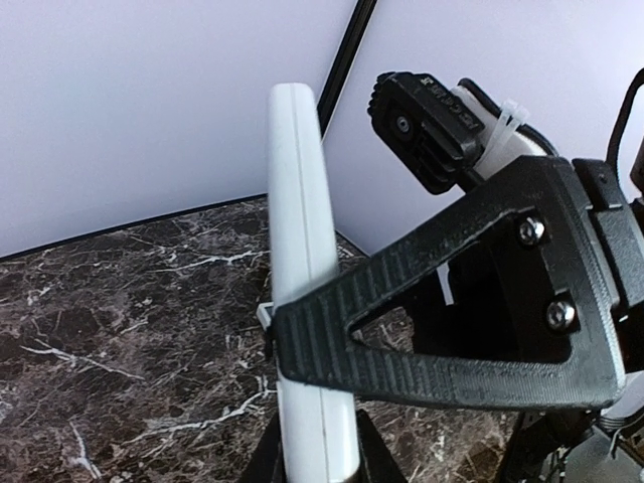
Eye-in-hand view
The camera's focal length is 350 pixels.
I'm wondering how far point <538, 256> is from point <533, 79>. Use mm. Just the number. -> 626
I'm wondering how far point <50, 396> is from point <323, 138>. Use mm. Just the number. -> 773
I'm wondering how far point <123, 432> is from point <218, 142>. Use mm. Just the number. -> 528
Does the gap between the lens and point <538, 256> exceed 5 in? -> no
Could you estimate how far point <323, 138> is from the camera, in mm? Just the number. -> 836
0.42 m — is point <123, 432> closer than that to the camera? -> yes
